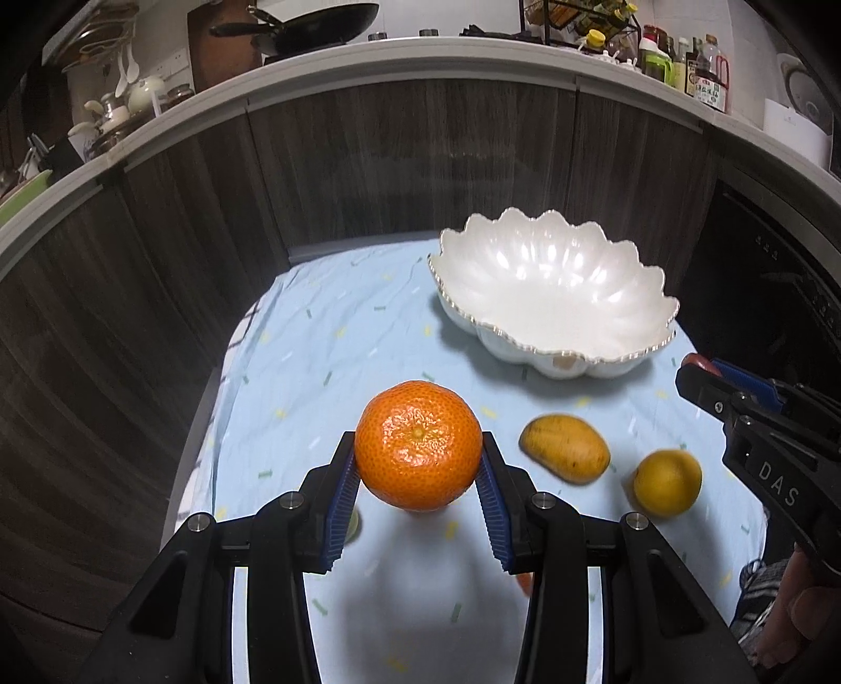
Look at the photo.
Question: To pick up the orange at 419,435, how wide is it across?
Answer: I'd estimate 4.0cm.

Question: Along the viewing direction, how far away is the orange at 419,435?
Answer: It's 9.4cm away.

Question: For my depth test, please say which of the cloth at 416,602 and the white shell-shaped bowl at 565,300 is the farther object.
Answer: My answer is the white shell-shaped bowl.

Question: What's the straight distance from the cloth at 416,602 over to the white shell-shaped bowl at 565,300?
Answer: 35.8cm or so.

